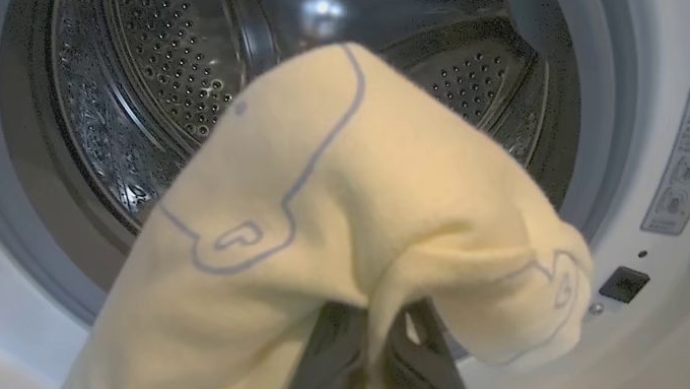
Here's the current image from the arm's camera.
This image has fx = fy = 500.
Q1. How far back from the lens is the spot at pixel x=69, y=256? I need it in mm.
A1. The camera is 291 millimetres from the spot at pixel x=69, y=256.

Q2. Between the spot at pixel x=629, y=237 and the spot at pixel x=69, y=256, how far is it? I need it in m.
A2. roughly 0.31 metres

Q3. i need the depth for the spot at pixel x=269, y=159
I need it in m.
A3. Roughly 0.09 metres from the viewpoint.

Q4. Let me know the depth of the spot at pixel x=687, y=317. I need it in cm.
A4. Its depth is about 27 centimetres.

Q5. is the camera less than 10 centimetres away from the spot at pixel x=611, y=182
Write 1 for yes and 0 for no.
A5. 0

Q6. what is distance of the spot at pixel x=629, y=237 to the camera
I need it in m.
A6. I'd estimate 0.26 metres.

